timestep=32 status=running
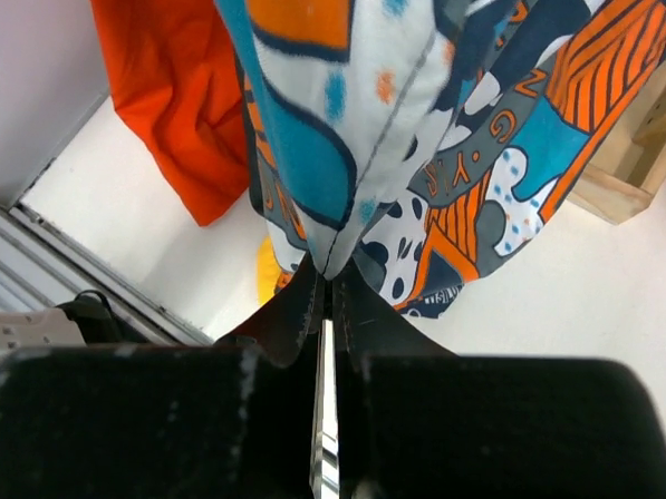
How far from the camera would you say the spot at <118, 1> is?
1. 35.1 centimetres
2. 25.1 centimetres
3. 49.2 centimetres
1
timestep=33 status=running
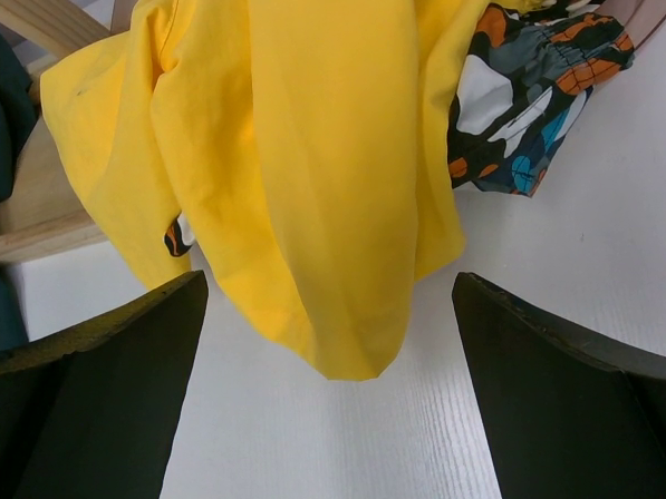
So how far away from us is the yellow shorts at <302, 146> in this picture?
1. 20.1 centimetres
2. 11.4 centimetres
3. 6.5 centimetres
1
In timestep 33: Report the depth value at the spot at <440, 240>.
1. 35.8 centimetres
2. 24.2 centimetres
2
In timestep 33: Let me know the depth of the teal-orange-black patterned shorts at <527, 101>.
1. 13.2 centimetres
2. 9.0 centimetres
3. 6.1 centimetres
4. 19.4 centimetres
4
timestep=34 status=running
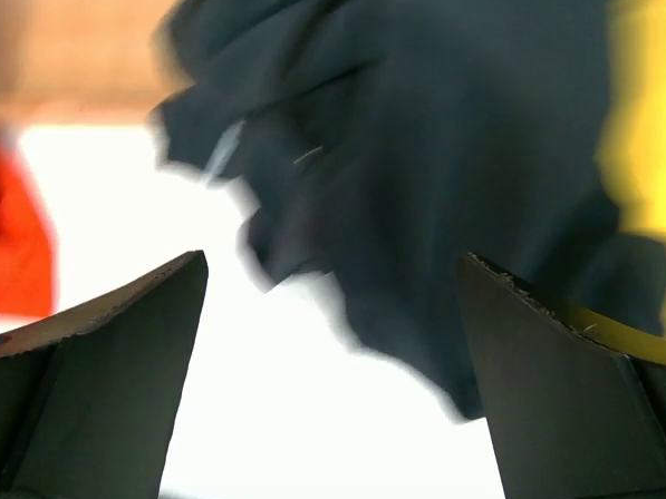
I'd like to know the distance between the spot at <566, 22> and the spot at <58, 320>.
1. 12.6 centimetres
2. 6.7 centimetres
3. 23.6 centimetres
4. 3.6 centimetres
3
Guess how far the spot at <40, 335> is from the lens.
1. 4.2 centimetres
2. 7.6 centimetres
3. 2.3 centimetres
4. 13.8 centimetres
2
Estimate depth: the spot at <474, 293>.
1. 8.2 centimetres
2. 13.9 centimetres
2
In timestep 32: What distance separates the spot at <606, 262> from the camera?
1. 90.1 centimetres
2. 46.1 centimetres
2
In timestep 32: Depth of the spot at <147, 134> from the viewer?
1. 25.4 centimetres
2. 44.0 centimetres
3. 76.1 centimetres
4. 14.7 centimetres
2
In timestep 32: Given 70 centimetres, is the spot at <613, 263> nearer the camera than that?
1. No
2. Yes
2
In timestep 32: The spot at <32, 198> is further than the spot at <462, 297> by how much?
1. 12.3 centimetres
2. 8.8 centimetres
2
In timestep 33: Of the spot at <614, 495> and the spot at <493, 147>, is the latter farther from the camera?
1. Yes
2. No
1
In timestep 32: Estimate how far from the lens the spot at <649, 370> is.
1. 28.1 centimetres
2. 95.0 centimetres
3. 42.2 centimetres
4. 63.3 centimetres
3
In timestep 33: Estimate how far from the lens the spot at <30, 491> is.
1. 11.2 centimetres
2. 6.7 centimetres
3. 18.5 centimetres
2
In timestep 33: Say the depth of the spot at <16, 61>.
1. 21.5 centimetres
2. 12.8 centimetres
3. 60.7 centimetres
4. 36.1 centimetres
3
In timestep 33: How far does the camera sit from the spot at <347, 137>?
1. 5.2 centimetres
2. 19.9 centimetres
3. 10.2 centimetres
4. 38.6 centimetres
2
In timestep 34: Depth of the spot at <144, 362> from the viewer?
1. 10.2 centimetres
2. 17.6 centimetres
1
